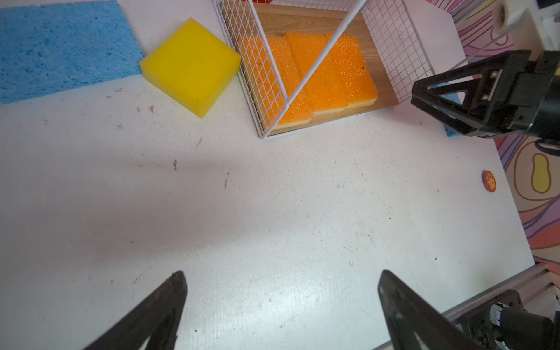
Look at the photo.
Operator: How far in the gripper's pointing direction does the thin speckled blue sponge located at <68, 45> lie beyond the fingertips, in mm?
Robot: 162 millimeters
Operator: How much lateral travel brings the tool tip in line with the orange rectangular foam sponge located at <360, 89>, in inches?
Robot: Right: 5.1 inches
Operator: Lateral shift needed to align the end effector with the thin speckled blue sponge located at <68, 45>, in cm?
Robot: Left: 20.4 centimeters
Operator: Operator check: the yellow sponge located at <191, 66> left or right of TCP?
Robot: Left
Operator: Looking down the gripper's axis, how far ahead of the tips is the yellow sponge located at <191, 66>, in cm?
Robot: 18.5 centimeters
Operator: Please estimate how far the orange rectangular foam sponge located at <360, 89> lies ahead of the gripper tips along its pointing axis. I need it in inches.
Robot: 10.6 inches
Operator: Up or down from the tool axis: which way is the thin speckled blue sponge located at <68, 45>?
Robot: Up
